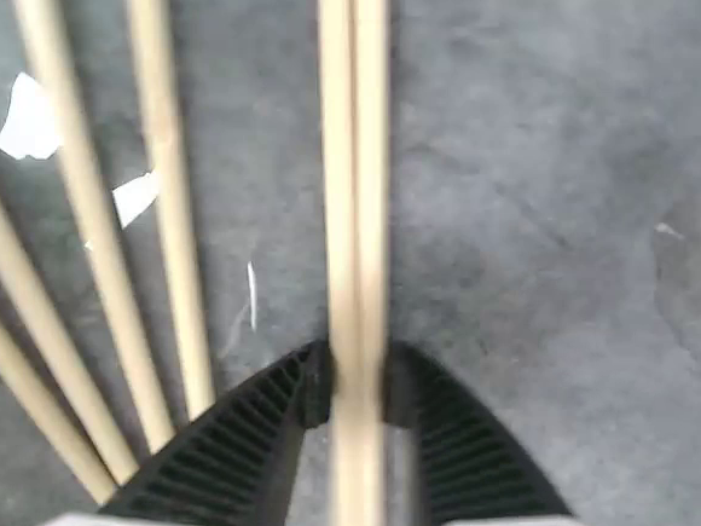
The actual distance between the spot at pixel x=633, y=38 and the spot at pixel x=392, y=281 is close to 62 millimetres.
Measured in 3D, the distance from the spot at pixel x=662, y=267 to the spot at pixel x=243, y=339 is 87 millimetres.
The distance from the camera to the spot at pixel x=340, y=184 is 103 millimetres.
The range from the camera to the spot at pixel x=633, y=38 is 94 millimetres.
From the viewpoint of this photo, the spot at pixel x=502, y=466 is 88 millimetres away.
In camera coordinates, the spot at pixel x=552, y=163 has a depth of 101 millimetres.
